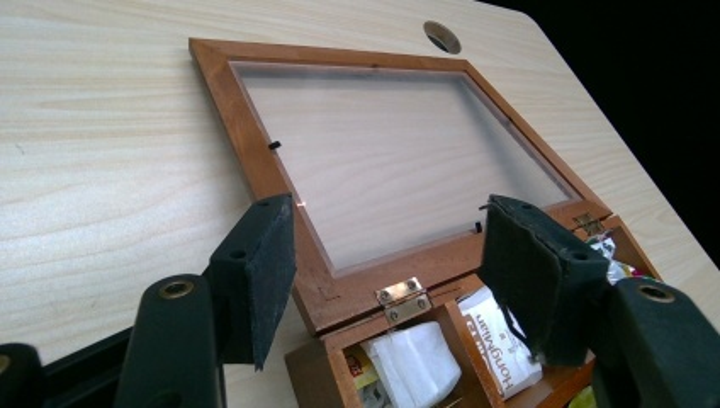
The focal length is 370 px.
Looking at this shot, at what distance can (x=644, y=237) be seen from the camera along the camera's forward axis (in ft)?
1.28

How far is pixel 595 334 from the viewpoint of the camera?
0.232ft

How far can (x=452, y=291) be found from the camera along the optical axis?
6.87 inches

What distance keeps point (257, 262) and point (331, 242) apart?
143 millimetres

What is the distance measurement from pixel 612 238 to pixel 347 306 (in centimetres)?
23.1

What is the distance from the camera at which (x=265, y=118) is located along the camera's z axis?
0.782 ft

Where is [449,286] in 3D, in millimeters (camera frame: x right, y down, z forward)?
(42, 39, 175)

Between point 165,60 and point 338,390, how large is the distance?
8.42 inches

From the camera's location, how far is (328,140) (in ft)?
0.83

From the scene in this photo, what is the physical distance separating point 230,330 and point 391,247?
16.8 centimetres

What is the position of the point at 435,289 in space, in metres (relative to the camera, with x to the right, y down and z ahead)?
(0.035, 0.039, 0.170)

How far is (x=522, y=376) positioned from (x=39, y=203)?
24.2 cm

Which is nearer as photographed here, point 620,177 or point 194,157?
point 194,157

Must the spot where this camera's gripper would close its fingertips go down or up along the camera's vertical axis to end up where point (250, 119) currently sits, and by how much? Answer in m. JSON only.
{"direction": "up", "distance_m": 0.053}

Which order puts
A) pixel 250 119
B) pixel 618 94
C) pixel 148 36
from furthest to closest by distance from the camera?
pixel 618 94 → pixel 148 36 → pixel 250 119

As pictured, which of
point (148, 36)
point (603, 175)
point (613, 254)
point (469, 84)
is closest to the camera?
point (148, 36)

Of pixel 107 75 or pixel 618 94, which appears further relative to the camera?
pixel 618 94

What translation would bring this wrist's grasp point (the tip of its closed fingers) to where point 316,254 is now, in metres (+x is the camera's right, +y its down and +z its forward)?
(-0.028, 0.014, 0.047)

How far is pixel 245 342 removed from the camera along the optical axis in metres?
0.07

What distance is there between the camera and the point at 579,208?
0.870 ft

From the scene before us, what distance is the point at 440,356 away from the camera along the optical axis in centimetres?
16.2

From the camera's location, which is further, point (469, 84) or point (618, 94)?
point (618, 94)

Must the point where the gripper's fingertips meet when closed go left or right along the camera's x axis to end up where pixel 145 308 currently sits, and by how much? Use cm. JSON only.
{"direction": "left", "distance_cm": 4.6}

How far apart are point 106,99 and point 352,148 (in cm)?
14.7

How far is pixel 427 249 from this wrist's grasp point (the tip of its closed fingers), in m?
0.08

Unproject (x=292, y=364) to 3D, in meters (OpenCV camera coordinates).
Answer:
(-0.030, 0.073, 0.167)

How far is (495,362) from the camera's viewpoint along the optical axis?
18.5 cm
